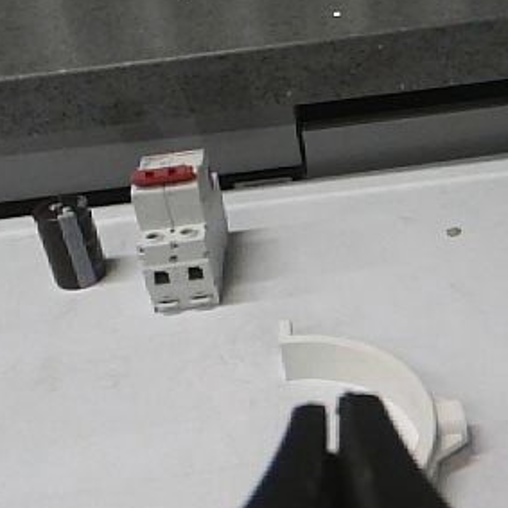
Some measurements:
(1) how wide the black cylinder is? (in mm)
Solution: roughly 28 mm
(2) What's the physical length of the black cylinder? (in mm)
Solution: roughly 51 mm
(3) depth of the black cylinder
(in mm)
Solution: roughly 475 mm
